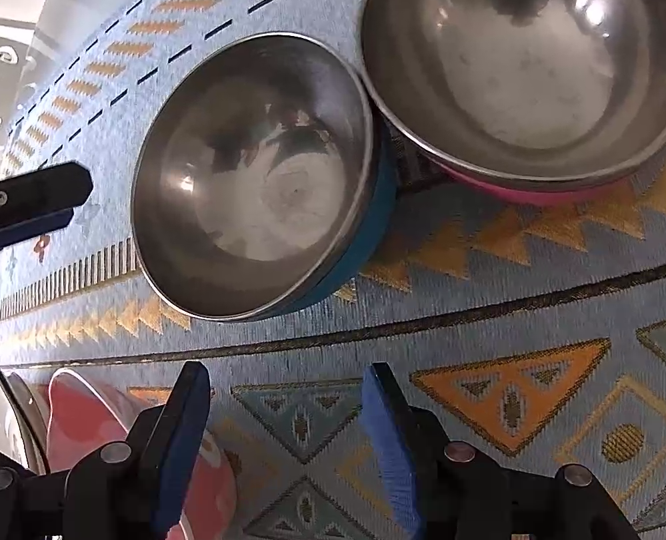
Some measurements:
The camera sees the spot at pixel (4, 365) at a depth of 38.5 centimetres.
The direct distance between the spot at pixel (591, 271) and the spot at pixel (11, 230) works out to 23.3 centimetres.
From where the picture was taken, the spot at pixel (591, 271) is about 14.8 centimetres away.
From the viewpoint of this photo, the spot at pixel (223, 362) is 22.5 centimetres away.
